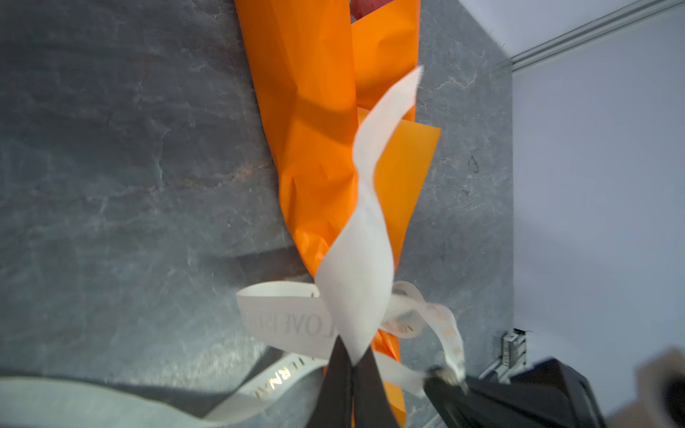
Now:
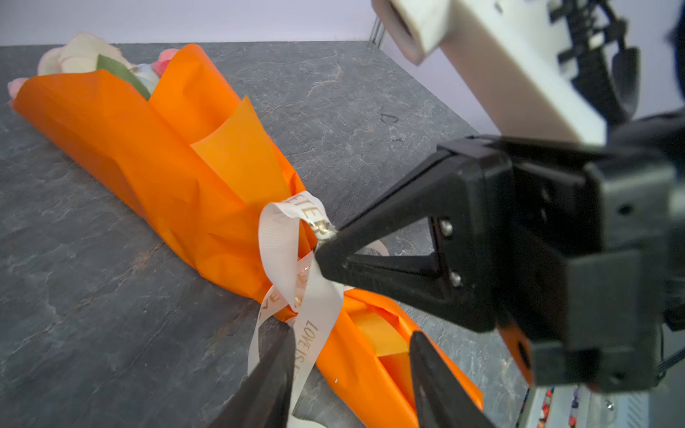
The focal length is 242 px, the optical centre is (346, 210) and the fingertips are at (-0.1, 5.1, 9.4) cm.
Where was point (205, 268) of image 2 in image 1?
[301, 236]
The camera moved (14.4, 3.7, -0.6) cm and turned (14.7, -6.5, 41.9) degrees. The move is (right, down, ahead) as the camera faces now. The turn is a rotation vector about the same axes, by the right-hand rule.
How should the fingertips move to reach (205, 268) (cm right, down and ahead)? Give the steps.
Match in image 1: (301, 236)
Lens distortion: small
Without the rotation = (301, 236) rotated by (-14.7, 6.5, -41.9) degrees = (378, 312)
Disparity in x = 378 - 205 = 173 px
Pixels from centre = 378 - 346 = 32 px
Depth = (focal length · move right - pixels from centre · move ahead) / disparity = (242 · 14.4 - 32 · (-0.6)) / 173 = (3484.8 - (-19.2)) / 173 = 3504 / 173 = 20.3 cm
Right of the camera ≈ -11.9 cm
Down from the camera ≈ 4.5 cm
From the fingertips = (right, down, depth) - fingertips = (-11.9, 4.5, 20.3) - (-0.1, 5.1, 9.4) = (-11.8, -0.6, 10.9) cm
Would closing now pinch that exact spot? no
